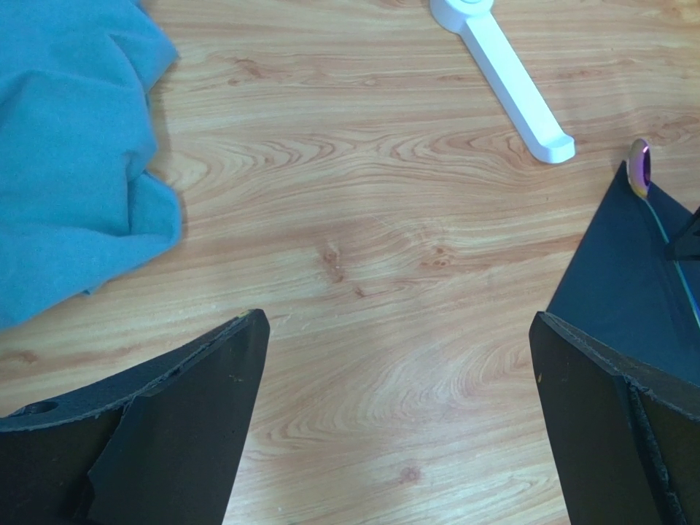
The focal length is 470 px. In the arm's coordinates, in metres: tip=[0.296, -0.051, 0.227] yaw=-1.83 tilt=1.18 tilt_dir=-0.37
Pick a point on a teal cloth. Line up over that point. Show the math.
Teal cloth: at (52, 214)
Going straight down, the gripper lands at: (327, 375)
Gap right in the image ≈ -0.179 m
Gap up in the image ≈ 0.088 m
Image right, in the arm's axes = (cos(yaw), sin(yaw)) = (cos(-1.83), sin(-1.83)) = (-0.256, -0.967)
Image up, in the arm's axes = (-sin(yaw), cos(yaw)) = (0.967, -0.256)
Move = gap right * image right + gap up * image up = -0.179 * (-0.256, -0.967) + 0.088 * (0.967, -0.256) = (0.131, 0.151) m
New position = tip + move = (0.296, -0.051) + (0.131, 0.151) = (0.427, 0.100) m
Distance to move = sqrt(0.131^2 + 0.151^2) = 0.200 m
Lined up before the move (within 0.02 m)? 0.200 >= 0.02, so no
